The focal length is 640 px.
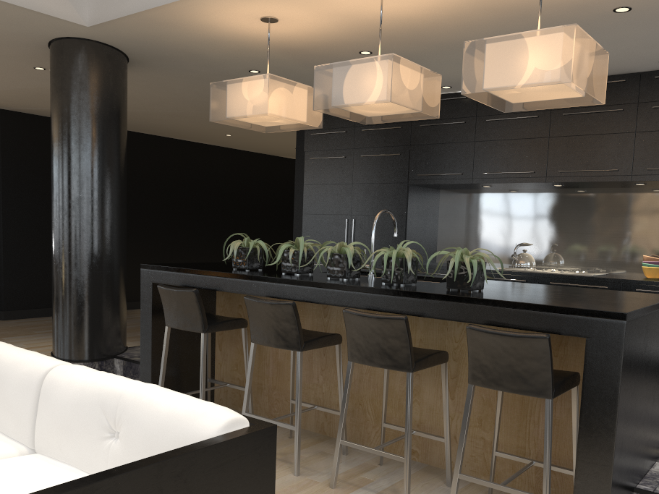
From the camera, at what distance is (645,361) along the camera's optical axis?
9.23 ft

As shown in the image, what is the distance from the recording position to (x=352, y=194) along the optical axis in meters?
7.12

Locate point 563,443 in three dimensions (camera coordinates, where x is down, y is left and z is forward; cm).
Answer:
(100, -119, 318)

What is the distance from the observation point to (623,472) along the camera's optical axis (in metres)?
2.63

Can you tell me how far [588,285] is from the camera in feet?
18.1

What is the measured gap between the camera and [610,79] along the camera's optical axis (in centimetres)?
548

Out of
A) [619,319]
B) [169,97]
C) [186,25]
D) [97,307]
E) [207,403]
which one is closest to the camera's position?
[207,403]

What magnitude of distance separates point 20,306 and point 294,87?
6145 millimetres

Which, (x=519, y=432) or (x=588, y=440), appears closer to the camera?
(x=588, y=440)

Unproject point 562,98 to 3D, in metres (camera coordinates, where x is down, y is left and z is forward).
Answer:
(-0.77, -1.21, 3.38)

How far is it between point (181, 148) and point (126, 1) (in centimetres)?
625

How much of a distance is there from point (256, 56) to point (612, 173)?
313 centimetres

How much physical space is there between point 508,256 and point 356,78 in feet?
12.1

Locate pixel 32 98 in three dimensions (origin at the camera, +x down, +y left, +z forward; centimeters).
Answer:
(-171, 343, 756)

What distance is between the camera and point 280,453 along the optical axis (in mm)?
3746

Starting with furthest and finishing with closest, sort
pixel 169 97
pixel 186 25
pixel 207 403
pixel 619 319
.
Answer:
pixel 169 97, pixel 186 25, pixel 619 319, pixel 207 403

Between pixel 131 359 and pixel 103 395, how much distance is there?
3261 mm

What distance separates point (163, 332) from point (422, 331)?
1836 millimetres

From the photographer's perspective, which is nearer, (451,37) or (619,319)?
(619,319)

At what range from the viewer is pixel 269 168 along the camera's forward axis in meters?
12.3

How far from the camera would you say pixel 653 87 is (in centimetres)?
528

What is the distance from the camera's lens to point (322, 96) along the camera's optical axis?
3.79 meters

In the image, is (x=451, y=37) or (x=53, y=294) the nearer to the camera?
(x=451, y=37)
